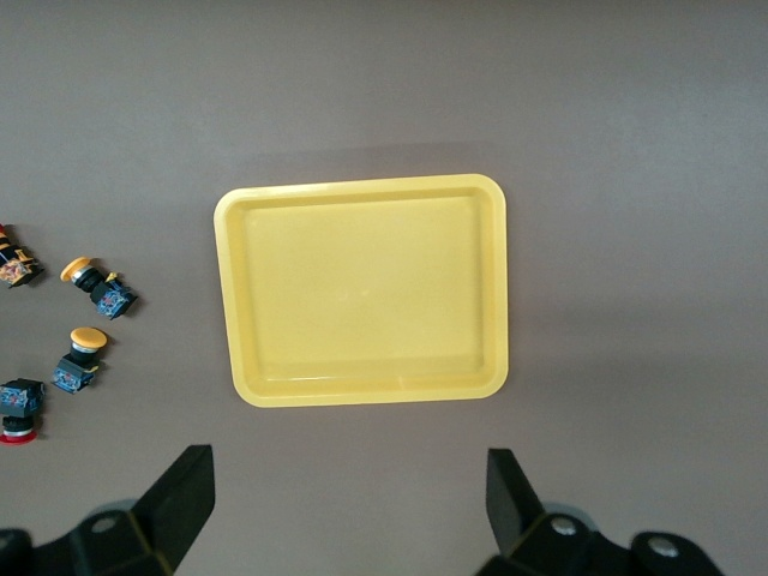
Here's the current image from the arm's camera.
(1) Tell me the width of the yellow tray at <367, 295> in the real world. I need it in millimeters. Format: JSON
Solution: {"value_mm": 337}
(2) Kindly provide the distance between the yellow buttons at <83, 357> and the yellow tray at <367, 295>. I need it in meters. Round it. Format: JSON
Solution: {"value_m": 0.36}
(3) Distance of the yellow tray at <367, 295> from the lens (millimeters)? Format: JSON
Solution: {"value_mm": 572}
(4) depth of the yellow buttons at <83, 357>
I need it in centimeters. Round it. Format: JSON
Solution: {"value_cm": 57}
